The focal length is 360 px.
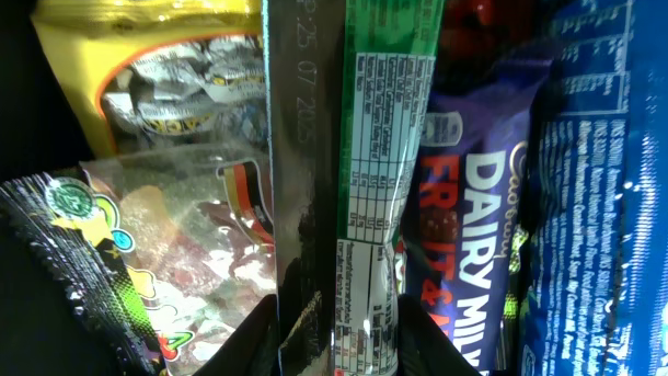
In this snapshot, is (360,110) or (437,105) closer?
(360,110)

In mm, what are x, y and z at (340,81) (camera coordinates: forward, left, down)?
(63, -1, -19)

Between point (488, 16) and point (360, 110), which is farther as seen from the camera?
point (488, 16)

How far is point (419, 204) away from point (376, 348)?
3.9 cm

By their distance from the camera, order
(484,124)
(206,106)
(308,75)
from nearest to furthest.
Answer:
1. (308,75)
2. (484,124)
3. (206,106)

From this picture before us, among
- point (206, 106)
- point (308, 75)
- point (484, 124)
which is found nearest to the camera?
point (308, 75)

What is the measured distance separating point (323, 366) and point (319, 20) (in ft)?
0.233

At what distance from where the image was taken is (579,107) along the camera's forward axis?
86mm

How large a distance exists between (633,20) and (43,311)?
166mm

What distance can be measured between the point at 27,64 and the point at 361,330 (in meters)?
0.119

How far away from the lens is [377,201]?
6.8 cm

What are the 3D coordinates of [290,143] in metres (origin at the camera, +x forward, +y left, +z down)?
(0.067, 0.008, -0.008)

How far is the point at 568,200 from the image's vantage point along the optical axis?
9.3 cm

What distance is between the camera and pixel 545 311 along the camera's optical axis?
10.5 centimetres

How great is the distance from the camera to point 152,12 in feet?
0.363

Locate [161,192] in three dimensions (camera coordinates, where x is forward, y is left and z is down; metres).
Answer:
(0.090, 0.044, 0.001)

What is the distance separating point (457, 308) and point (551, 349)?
3.3cm

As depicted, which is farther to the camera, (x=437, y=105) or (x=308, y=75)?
(x=437, y=105)

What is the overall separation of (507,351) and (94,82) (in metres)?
0.161

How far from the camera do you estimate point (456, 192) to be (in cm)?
9.3

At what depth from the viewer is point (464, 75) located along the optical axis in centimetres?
9.1

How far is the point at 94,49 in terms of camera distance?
105 mm

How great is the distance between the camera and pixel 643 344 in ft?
0.296
